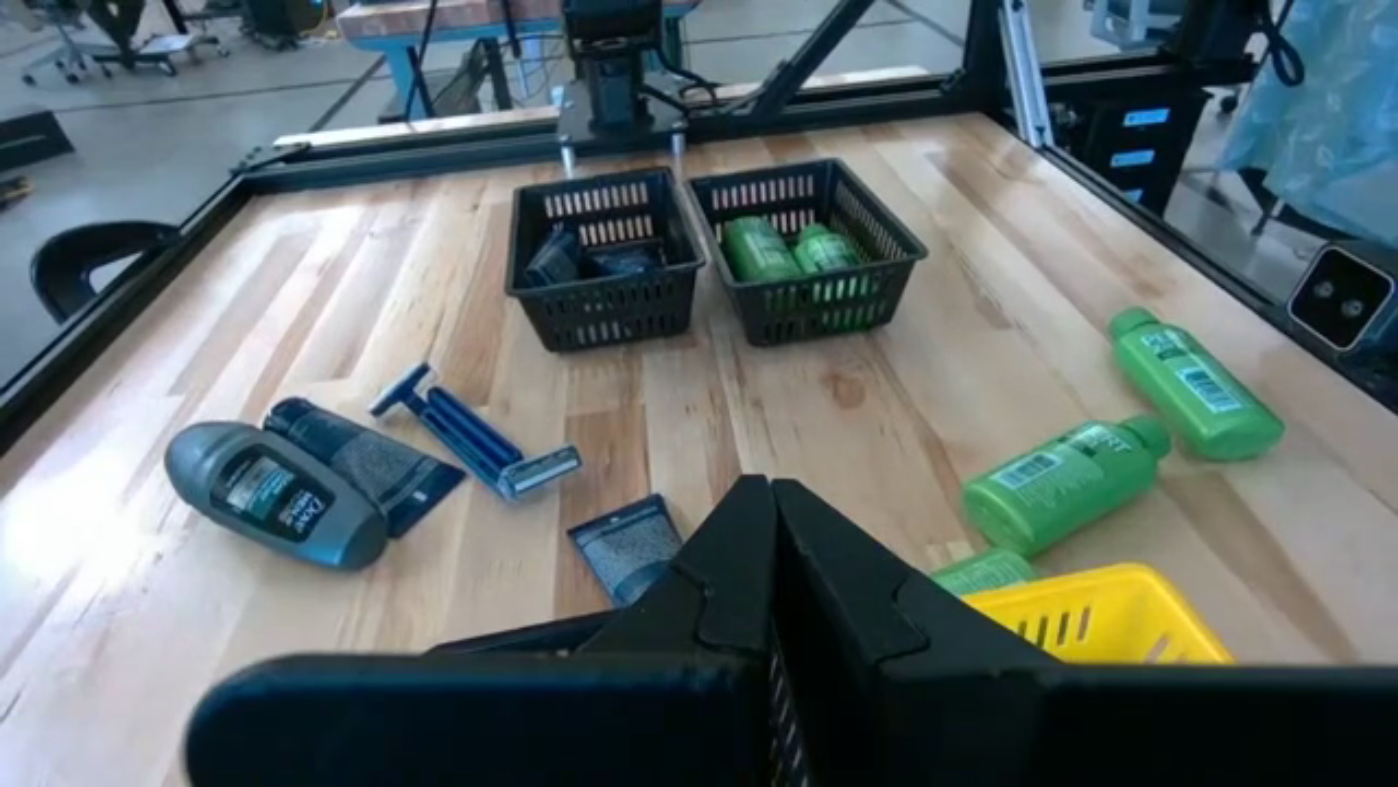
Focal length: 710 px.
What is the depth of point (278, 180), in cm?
68.0
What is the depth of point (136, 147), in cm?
360.0
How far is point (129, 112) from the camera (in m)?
4.15
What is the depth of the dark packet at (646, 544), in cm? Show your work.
Actual size ~ 3.8 cm
Edge pixels: (592, 570), (677, 531)
Size in pixels = sqrt((677 - 592)**2 + (570 - 531)**2) = 94 px
Distance from the camera = focal length * actual size / size in pixels = 710 * 3.8 / 94 = 28.7 cm
